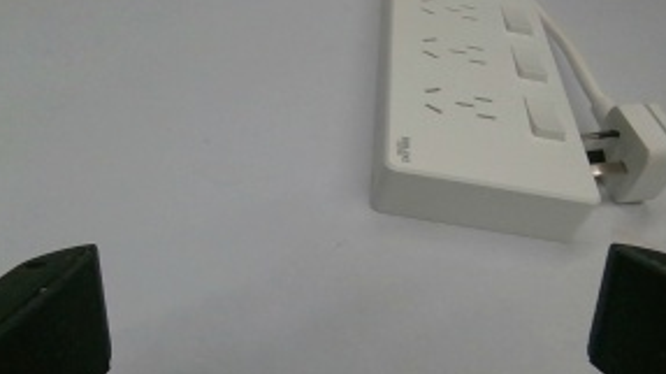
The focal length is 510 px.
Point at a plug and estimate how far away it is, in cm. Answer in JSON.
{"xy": [648, 147], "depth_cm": 20.3}
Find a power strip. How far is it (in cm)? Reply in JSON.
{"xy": [481, 163], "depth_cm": 20.0}
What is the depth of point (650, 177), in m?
0.212
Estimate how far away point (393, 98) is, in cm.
22.0
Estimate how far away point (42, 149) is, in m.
0.213
